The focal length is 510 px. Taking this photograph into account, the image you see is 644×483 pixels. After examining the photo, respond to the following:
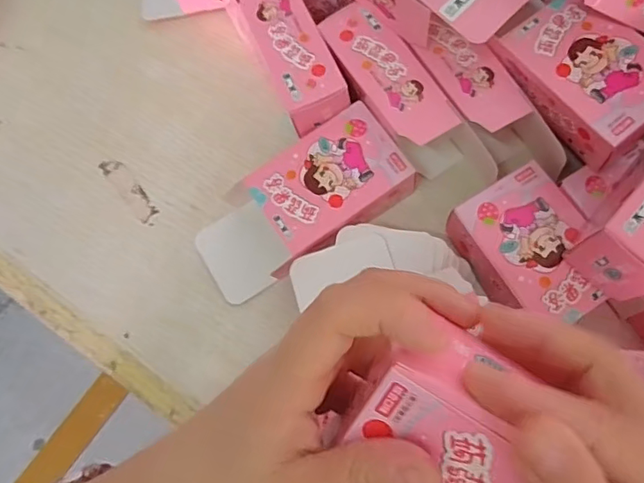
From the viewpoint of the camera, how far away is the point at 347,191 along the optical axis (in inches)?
14.17

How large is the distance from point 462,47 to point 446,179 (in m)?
0.10

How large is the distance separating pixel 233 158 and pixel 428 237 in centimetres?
18.5

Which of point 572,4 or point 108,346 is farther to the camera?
point 108,346

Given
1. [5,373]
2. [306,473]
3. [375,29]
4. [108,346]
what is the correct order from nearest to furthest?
[306,473]
[375,29]
[108,346]
[5,373]

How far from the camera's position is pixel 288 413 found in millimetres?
178

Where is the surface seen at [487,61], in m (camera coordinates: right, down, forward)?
(0.116, -0.126, 0.338)

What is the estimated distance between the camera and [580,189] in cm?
32.6

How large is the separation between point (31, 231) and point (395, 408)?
1.241 ft

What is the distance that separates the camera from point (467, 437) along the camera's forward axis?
0.549 feet

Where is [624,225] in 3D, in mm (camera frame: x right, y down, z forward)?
(159, -8, 248)

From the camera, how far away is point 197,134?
0.45m

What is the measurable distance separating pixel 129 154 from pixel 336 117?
19.0cm

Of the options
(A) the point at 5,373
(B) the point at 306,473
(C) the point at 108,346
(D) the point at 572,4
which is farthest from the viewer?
(A) the point at 5,373

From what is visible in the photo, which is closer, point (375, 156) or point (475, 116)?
point (475, 116)

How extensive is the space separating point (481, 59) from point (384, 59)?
2.68 inches

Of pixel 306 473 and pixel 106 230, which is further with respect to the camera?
pixel 106 230

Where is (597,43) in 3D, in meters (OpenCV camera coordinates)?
(0.179, -0.129, 0.304)

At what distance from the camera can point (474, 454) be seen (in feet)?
0.55

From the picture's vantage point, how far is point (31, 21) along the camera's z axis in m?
0.51

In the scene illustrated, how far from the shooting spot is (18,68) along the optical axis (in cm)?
49.6

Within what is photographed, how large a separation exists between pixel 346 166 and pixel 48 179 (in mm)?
257

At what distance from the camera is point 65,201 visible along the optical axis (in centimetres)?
44.7
